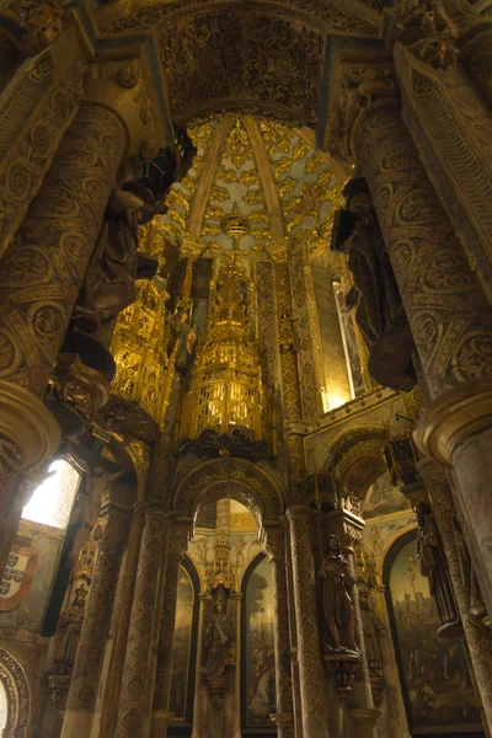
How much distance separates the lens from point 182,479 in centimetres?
990

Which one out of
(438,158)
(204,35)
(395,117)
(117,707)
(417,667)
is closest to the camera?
(438,158)

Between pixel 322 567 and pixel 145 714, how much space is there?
11.2 feet

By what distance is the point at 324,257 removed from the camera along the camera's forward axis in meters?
13.7

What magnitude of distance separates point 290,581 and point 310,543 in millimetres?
729

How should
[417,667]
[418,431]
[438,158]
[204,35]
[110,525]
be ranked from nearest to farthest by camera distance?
[418,431], [438,158], [204,35], [110,525], [417,667]

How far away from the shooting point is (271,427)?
1059 centimetres

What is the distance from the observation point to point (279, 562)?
9047 millimetres

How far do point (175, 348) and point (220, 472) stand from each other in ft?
10.3

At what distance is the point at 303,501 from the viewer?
9.14 meters

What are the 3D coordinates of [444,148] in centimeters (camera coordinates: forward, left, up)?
(344, -138, 153)

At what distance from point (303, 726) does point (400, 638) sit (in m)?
5.28

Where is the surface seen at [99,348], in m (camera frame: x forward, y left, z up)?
(3.73, 1.10, 0.15)

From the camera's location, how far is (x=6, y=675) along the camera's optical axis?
995 centimetres

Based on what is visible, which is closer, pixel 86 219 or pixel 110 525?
pixel 86 219

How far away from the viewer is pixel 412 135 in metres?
3.97

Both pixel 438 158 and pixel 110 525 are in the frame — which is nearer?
pixel 438 158

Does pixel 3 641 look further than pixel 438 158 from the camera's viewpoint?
Yes

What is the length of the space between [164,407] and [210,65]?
253 inches

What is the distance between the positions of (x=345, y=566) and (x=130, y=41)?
308 inches

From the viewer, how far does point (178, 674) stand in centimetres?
1180

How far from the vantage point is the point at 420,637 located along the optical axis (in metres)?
11.4

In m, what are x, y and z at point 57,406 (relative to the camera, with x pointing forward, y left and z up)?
(3.53, 1.34, -0.27)
